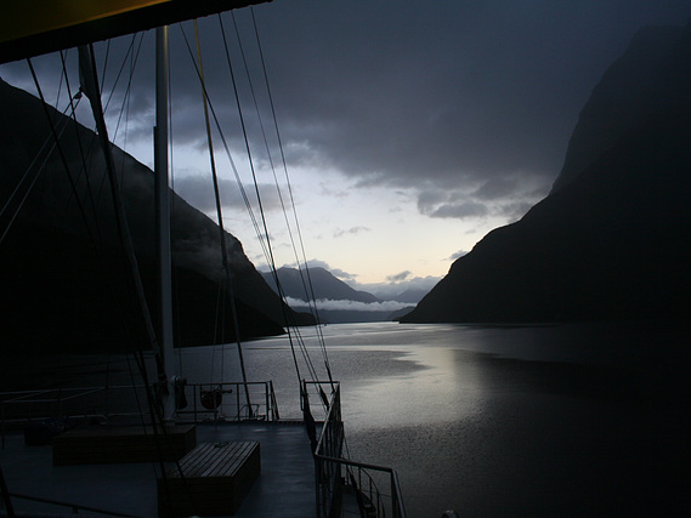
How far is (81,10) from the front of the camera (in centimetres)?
215

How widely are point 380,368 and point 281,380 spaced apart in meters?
18.2

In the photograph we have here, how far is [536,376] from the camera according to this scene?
54777 mm

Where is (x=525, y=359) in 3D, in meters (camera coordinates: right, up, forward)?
(29.82, -16.76, 75.92)

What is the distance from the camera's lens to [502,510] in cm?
1616

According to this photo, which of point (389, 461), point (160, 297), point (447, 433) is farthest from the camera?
point (447, 433)

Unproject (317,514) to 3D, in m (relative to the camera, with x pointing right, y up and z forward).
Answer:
(-0.30, -2.78, 4.98)

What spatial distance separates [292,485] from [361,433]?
23212 millimetres

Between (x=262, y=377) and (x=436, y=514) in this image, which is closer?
(x=436, y=514)

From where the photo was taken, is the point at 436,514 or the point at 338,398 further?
the point at 436,514

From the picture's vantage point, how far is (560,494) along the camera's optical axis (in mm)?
17673

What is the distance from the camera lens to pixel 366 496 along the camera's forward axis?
14538 millimetres

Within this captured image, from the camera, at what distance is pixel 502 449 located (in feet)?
80.2

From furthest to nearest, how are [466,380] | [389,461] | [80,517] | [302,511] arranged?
[466,380] > [389,461] > [302,511] > [80,517]

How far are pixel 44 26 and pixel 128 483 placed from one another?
7052 mm

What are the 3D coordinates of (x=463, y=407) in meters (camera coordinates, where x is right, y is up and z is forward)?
(9.61, -12.10, 37.34)

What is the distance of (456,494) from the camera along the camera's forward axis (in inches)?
704

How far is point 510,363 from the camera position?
7107cm

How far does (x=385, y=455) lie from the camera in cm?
2361

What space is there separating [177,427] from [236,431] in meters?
2.79

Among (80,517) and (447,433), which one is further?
(447,433)

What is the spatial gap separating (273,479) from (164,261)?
17.2 ft

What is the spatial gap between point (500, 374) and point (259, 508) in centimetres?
5765
